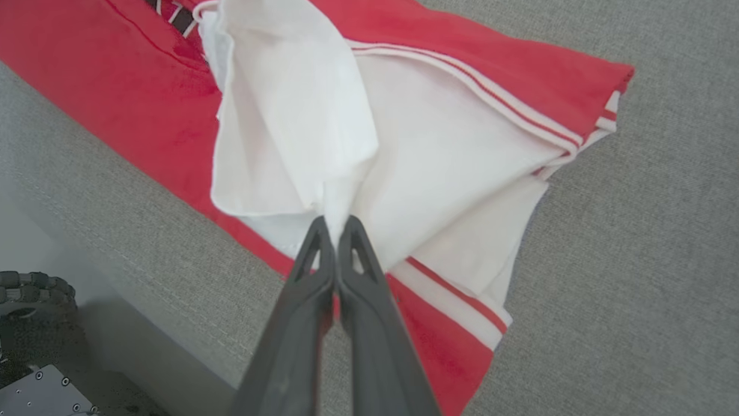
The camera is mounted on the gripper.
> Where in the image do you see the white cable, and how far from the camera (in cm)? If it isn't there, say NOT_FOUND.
NOT_FOUND
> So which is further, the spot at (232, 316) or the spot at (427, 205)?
Comparing the spot at (232, 316) with the spot at (427, 205), the object at greater depth is the spot at (232, 316).
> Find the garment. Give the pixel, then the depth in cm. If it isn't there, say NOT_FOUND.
(117, 61), 18.7 cm
